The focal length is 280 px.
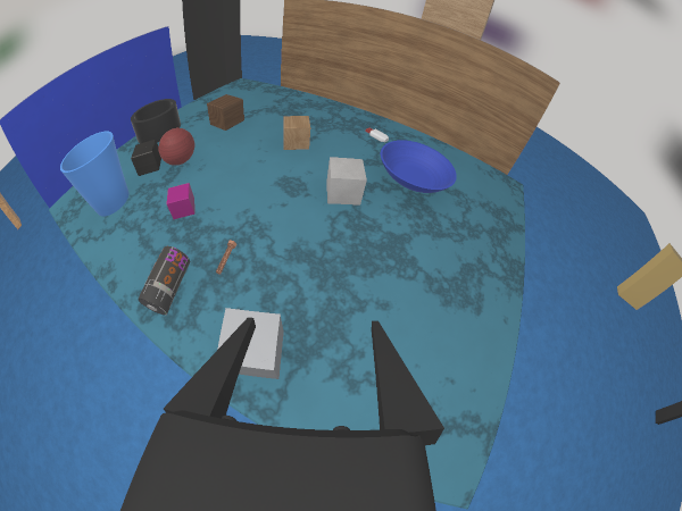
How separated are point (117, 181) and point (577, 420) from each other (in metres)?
2.057

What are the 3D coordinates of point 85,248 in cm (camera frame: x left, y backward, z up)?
(33.6, -25.2, 1.0)

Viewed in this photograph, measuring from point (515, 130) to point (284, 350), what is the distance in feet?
2.228

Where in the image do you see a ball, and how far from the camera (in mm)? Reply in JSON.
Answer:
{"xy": [176, 147], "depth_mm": 314}

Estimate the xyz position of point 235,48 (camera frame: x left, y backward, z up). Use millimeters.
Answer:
(900, -1758, 1766)

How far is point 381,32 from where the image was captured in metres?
0.503

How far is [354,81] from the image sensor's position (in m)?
0.639

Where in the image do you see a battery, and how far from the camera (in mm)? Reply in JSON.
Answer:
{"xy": [164, 281], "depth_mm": 219}

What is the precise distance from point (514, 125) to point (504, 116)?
3.4cm

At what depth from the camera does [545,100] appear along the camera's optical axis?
0.432 m

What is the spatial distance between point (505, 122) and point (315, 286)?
60.5 cm

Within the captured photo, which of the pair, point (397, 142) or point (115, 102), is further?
point (115, 102)

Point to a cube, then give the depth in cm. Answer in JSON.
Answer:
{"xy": [259, 343], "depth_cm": 18.9}

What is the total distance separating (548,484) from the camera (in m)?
0.748

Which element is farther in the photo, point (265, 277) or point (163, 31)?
point (163, 31)

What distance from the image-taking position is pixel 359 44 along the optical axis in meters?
0.551

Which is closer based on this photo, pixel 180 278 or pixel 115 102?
pixel 180 278

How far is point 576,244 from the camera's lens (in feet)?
5.771

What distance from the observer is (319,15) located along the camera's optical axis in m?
0.520

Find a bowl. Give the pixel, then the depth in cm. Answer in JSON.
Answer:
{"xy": [417, 166], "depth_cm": 40.8}

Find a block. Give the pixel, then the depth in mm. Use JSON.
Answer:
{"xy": [346, 181], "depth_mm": 310}

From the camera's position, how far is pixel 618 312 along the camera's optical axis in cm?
140.9

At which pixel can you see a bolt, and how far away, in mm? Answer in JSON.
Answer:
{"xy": [226, 256], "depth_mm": 270}
